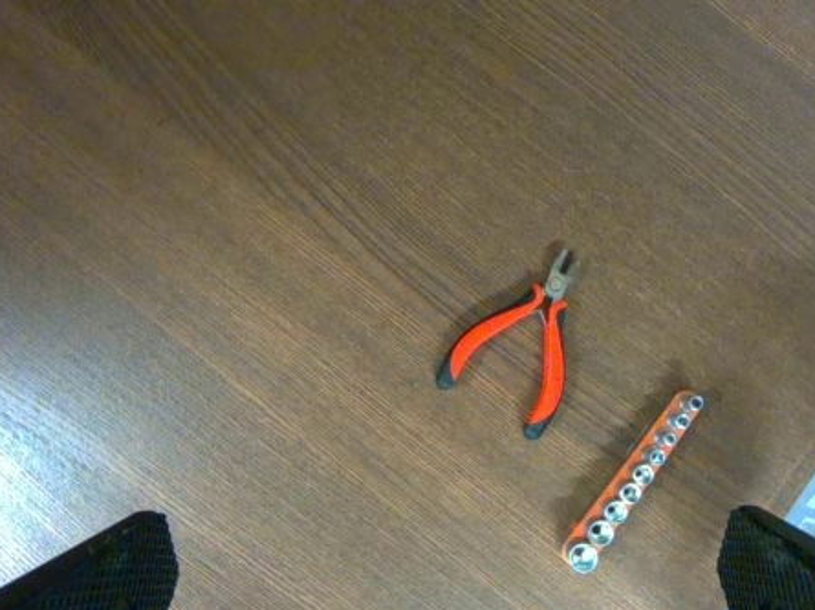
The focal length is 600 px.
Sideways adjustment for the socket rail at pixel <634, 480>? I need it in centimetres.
Roughly 10.2 cm to the right for the socket rail at pixel <634, 480>.

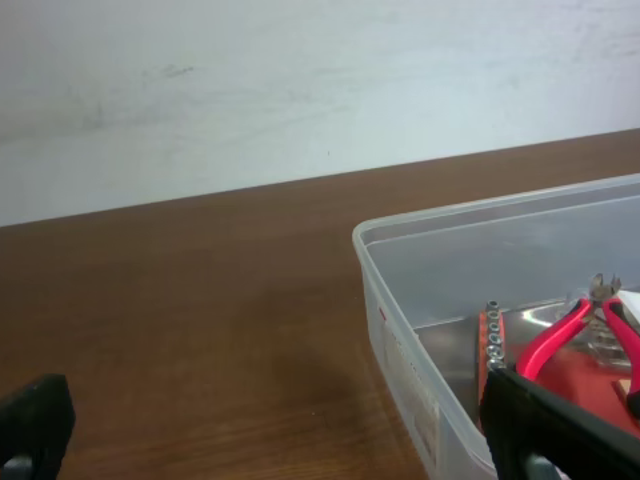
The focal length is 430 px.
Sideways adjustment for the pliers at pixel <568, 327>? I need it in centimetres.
Roughly 18.7 cm to the right for the pliers at pixel <568, 327>.

